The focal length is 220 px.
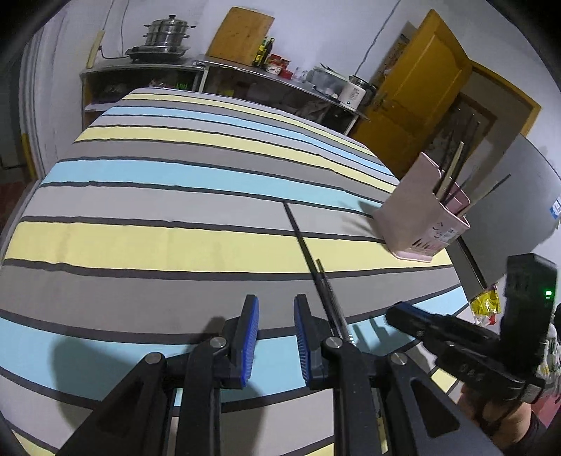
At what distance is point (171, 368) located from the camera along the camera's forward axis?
65 millimetres

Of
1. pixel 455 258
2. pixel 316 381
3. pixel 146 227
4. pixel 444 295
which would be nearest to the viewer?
pixel 316 381

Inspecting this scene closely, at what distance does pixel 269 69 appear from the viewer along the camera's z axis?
1102 millimetres

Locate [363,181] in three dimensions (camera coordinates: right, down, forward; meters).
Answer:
(0.184, -0.137, 0.422)

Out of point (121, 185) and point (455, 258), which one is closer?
point (121, 185)

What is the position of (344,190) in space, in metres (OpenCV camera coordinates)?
(0.114, -0.095, 0.352)

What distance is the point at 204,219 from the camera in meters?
0.201

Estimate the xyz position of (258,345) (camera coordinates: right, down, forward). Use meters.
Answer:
(-0.015, 0.076, 0.150)

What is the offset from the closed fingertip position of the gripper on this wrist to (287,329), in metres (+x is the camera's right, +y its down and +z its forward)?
(0.008, 0.034, 0.037)

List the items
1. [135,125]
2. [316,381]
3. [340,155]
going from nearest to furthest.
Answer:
1. [316,381]
2. [135,125]
3. [340,155]

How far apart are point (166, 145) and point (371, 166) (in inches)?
20.00

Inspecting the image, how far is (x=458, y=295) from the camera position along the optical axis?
33.2 centimetres

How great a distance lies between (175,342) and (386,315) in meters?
0.175

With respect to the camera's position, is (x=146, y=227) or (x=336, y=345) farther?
(x=146, y=227)

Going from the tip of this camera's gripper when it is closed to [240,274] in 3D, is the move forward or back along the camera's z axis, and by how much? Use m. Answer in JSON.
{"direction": "forward", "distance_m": 0.051}

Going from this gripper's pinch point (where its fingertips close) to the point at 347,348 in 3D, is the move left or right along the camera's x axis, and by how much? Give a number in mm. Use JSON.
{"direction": "right", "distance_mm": 27}

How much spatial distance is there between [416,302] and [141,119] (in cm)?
52.7

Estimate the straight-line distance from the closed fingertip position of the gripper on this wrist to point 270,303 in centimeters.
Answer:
4.8

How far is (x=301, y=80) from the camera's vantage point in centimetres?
124.8

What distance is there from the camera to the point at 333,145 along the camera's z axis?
19.91 inches

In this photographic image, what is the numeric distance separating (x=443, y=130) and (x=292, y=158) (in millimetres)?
3956

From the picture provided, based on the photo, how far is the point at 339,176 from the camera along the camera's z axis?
1.250 feet

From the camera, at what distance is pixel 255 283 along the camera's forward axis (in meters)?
0.182

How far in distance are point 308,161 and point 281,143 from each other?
63 mm

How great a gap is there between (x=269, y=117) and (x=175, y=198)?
377 millimetres

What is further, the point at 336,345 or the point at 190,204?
the point at 190,204

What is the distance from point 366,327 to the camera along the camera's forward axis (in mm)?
196
